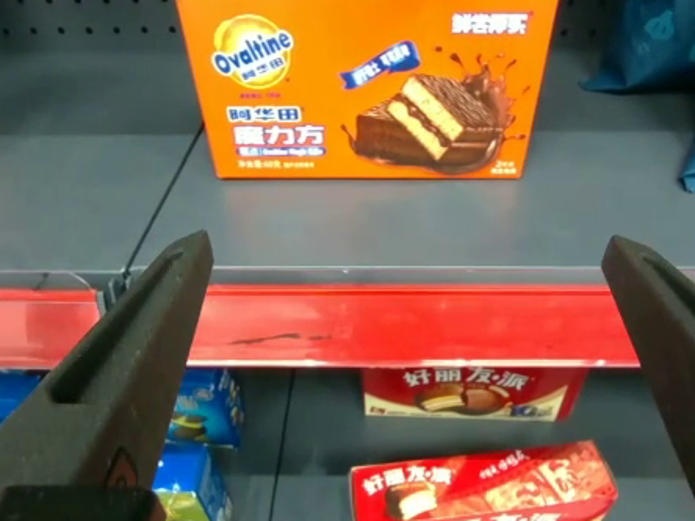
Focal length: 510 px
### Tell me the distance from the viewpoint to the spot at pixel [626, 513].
54.1 centimetres.

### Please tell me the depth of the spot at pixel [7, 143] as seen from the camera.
35.1 centimetres.

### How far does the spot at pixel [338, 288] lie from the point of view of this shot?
23.9 centimetres.

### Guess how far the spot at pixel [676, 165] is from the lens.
30.1 centimetres.

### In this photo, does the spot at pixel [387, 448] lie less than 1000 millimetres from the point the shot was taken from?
Yes.

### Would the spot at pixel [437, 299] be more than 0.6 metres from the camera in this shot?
No.

